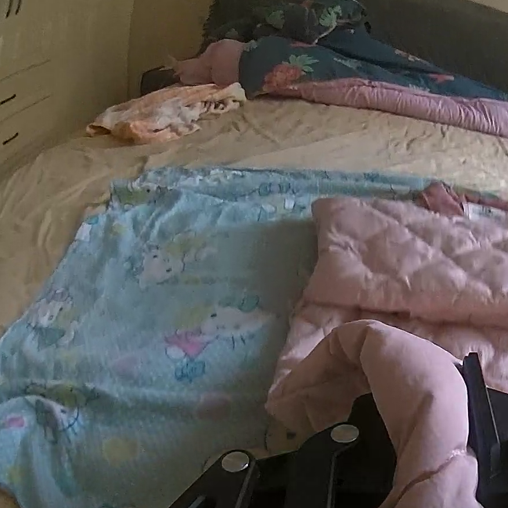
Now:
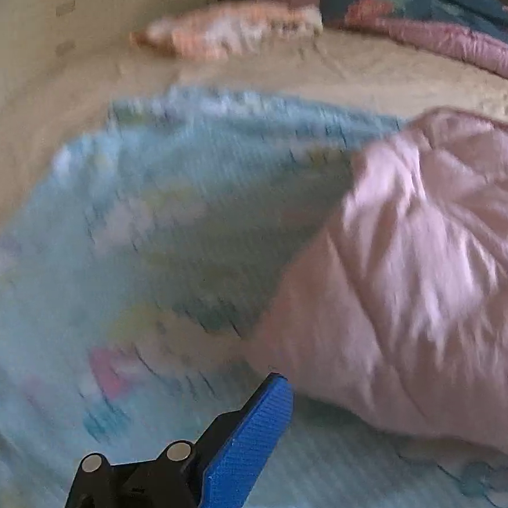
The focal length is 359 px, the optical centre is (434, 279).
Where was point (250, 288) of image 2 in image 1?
[262, 285]
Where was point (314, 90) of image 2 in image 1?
[258, 158]
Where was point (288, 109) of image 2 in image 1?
[245, 175]
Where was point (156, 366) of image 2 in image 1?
[215, 334]
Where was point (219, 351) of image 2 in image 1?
[254, 319]
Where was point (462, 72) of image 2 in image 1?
[368, 119]
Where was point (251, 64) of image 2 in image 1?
[198, 141]
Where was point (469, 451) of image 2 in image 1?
hidden
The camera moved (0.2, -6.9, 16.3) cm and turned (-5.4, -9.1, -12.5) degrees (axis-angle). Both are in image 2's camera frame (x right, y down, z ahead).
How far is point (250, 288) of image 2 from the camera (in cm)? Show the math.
In image 1: (262, 285)
Lens distortion: too large to triangulate
Depth ≈ 22.2 cm
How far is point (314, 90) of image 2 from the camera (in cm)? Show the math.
In image 1: (258, 158)
Lens distortion: too large to triangulate
Depth ≈ 48.7 cm
